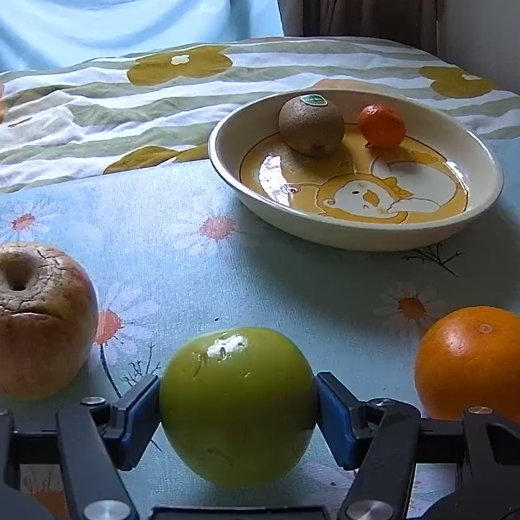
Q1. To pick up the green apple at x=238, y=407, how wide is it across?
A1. About 4.7 cm.

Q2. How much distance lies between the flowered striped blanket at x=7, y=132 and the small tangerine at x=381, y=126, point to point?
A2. About 85.7 cm.

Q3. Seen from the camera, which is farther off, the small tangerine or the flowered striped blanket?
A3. The flowered striped blanket.

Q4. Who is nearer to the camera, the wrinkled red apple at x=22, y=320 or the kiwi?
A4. The wrinkled red apple.

